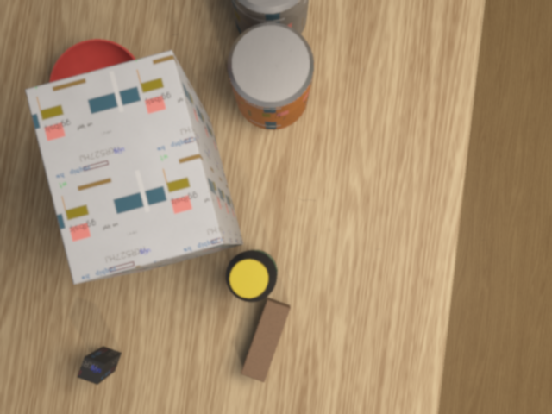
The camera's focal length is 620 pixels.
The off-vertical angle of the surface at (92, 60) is 39 degrees.
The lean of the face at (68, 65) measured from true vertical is 29 degrees.
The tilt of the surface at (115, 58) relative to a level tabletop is 54 degrees.
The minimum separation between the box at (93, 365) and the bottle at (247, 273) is 5.2 inches.
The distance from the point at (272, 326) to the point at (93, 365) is 6.5 inches.
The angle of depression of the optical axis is 86 degrees.
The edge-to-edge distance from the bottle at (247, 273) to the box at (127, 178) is 0.3 inches.
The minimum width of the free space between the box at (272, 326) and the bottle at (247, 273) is 0.2 inches.
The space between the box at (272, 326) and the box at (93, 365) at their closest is 4.8 inches.
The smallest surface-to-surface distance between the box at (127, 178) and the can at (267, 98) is 1.2 inches.
